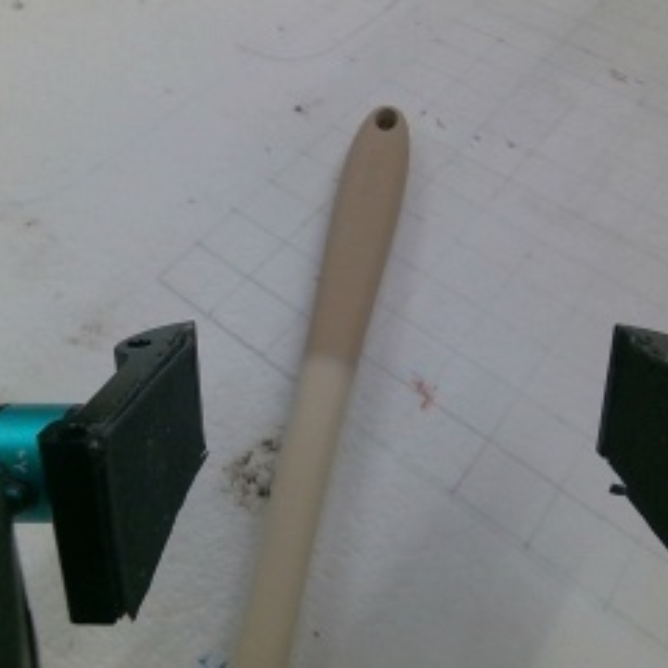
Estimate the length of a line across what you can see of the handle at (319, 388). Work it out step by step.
Real size: about 1.6 cm
Opposite edges: (297, 383), (348, 395)
Size in pixels = sqrt((348 - 297)^2 + (395 - 383)^2) = 52 px
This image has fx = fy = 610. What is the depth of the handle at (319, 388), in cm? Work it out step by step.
Distance from the camera = focal length * real size / size in pixels = 610 * 1.6 / 52 = 18.8 cm
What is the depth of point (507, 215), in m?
0.226
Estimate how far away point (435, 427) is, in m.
0.181
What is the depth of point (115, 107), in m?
0.251
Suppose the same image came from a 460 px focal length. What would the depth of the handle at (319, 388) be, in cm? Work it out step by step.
Distance from the camera = focal length * real size / size in pixels = 460 * 1.6 / 52 = 14.2 cm
